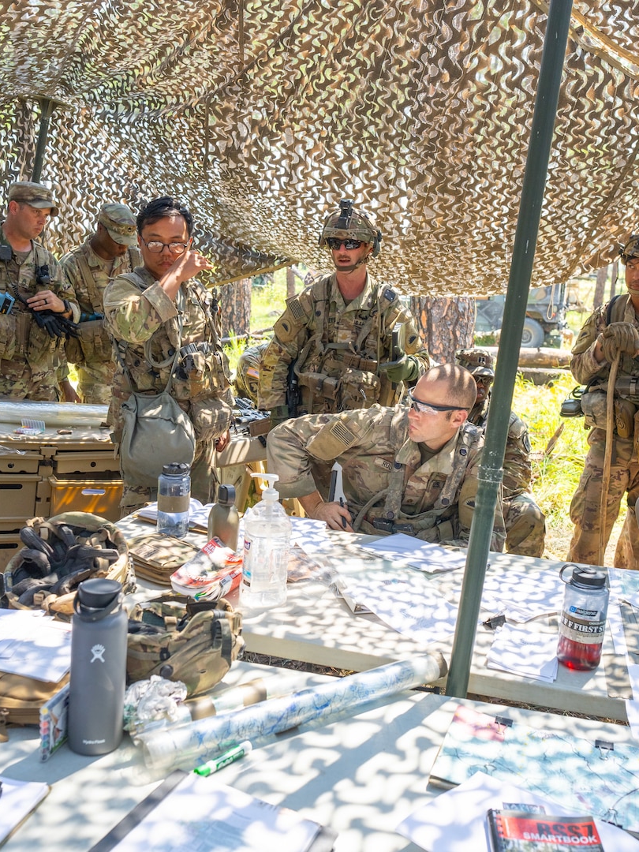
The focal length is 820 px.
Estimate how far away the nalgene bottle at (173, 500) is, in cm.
256.8
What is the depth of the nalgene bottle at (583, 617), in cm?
186.6
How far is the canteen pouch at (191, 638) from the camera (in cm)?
165.6
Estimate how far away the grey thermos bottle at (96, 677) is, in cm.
142.8
